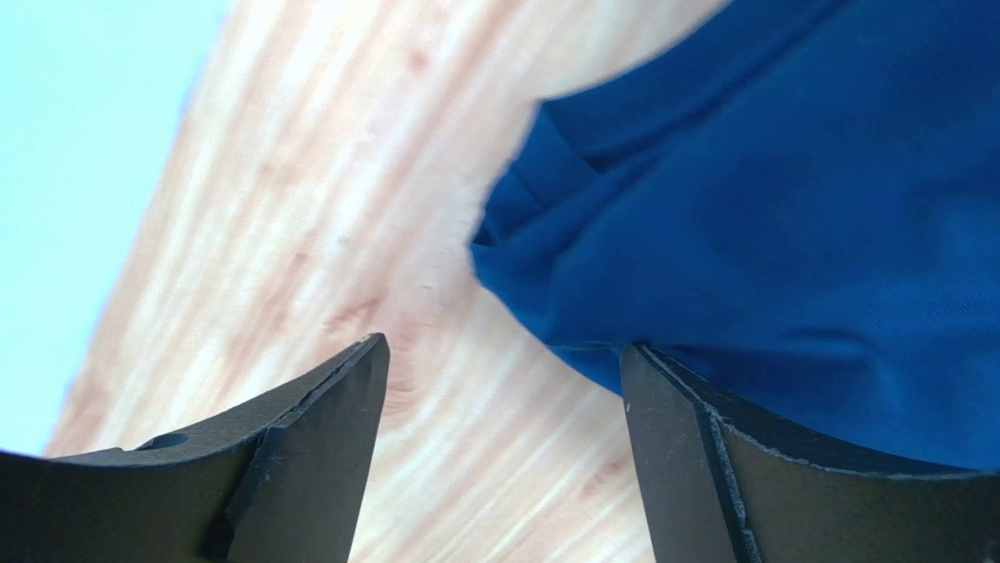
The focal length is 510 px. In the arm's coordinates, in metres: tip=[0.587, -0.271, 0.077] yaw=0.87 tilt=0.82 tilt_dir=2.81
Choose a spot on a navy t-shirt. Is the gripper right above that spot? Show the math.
Navy t-shirt: at (798, 199)
Where the gripper would land: (542, 327)
Error right in the picture ~ 0.080 m
Error up in the picture ~ 0.046 m
Picture right, in the arm's axes = (cos(yaw), sin(yaw)) = (cos(0.87), sin(0.87)) = (0.645, 0.764)
Picture up, in the arm's axes = (-sin(yaw), cos(yaw)) = (-0.764, 0.645)
Move = error right * picture right + error up * picture up = 0.080 * (0.645, 0.764) + 0.046 * (-0.764, 0.645) = (0.016, 0.091) m
Target = tip + move = (0.587, -0.271) + (0.016, 0.091) = (0.603, -0.180) m
Distance to move = sqrt(0.016**2 + 0.091**2) = 0.092 m
Lined up (within 0.02 m)? 0.092 >= 0.02, so no
